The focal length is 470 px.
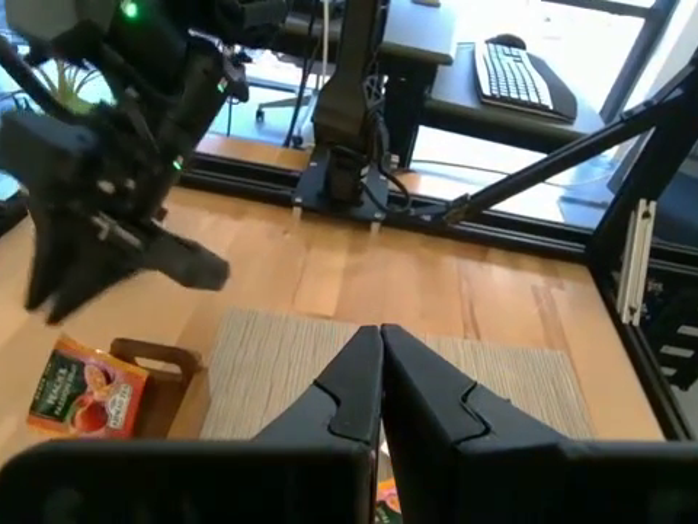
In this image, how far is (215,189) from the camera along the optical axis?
2.148 feet

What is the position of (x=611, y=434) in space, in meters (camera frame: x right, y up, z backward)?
(0.242, -0.159, -0.436)

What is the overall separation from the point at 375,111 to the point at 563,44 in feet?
9.80

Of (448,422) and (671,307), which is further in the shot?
(671,307)

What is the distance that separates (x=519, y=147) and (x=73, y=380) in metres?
0.82

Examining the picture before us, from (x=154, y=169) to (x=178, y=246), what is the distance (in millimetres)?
49

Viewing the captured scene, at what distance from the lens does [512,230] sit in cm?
66.2

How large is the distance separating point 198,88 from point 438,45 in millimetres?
704

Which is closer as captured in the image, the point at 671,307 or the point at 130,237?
the point at 130,237

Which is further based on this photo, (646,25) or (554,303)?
(646,25)

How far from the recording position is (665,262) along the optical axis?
637 millimetres

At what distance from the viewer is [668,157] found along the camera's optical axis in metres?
0.55

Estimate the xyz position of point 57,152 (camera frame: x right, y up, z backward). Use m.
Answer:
(-0.156, 0.059, -0.246)

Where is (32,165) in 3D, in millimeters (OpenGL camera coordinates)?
(-172, 53, -250)

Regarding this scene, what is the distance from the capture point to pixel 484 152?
933 mm

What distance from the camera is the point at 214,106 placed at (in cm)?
29.6

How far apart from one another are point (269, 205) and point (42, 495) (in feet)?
2.06

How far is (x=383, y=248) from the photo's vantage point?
2.013 feet

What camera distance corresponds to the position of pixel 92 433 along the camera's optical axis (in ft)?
1.02

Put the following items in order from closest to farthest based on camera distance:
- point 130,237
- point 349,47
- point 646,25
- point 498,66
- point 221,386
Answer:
point 130,237 → point 221,386 → point 349,47 → point 498,66 → point 646,25

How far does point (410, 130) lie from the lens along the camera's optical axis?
0.92m

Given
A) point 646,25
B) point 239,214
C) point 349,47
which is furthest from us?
point 646,25

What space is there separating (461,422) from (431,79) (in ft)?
2.90
